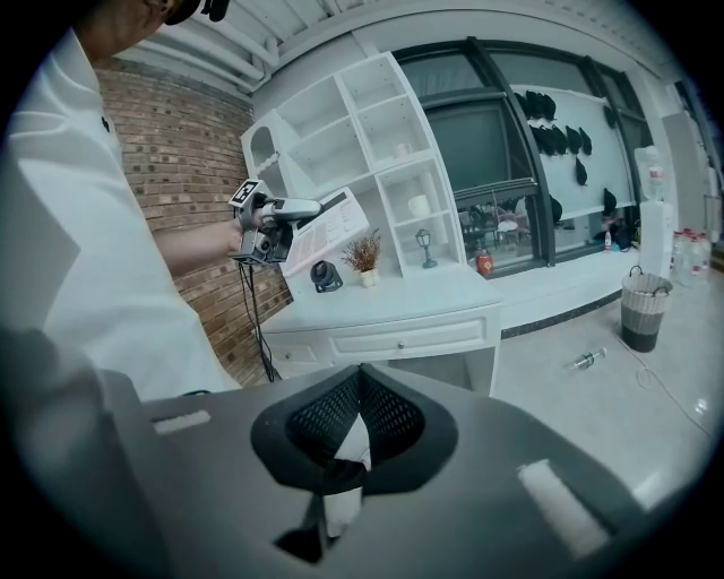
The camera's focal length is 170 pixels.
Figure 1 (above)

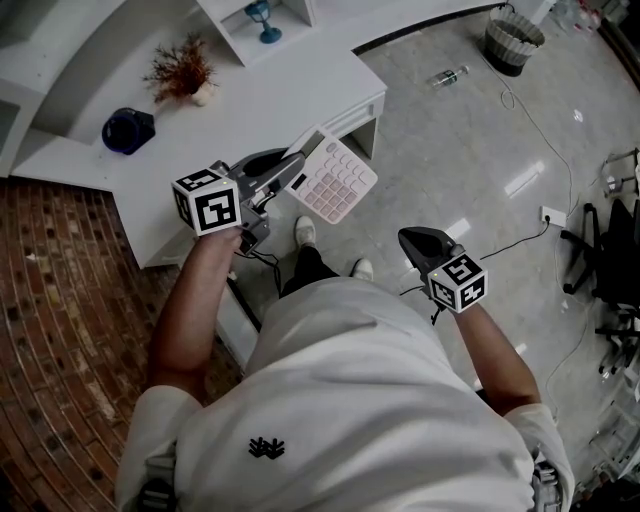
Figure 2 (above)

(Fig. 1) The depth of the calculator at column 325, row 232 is 0.203 m.
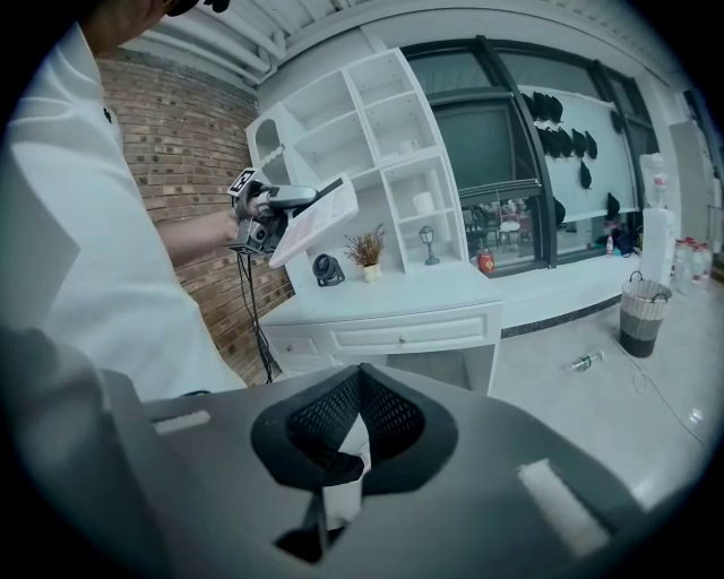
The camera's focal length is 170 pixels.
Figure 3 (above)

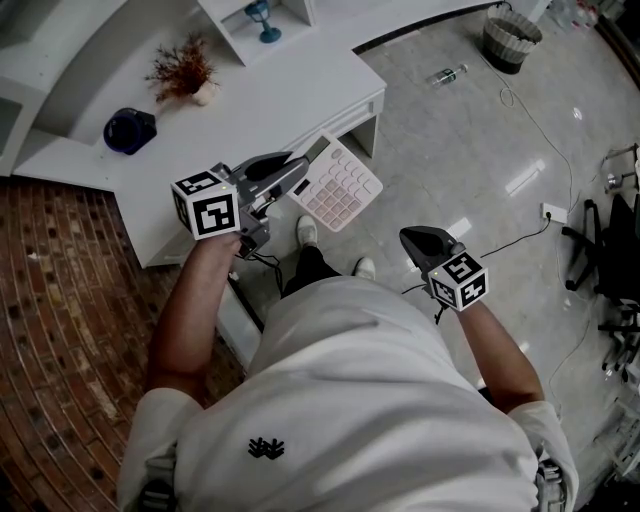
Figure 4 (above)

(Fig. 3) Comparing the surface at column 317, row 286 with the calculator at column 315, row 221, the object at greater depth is the surface at column 317, row 286.
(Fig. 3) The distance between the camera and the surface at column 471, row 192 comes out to 1.082 m.
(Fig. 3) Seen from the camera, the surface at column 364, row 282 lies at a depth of 0.890 m.
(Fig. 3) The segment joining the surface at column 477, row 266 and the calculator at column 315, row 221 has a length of 1.525 m.
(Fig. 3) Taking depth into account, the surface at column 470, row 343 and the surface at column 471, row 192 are 1.197 m apart.
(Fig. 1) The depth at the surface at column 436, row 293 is 0.542 m.
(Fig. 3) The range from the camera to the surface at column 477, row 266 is 1.288 m.
